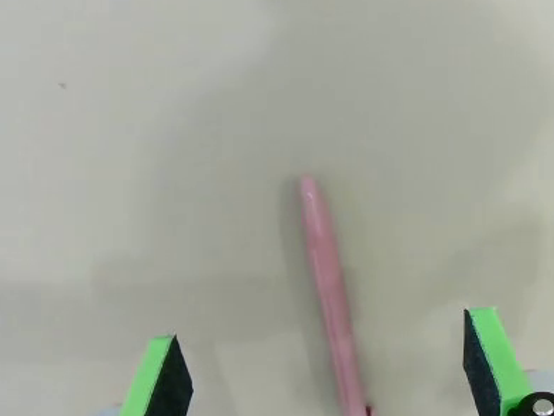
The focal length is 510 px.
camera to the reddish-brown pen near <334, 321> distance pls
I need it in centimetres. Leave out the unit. 17.4
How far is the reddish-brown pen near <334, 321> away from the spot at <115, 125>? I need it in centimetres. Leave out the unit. 9.8
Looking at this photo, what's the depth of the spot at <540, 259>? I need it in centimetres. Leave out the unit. 16.6
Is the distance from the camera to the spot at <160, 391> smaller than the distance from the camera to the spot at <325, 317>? yes
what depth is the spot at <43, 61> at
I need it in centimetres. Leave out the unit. 14.7
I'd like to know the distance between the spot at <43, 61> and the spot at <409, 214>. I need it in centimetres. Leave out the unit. 12.7
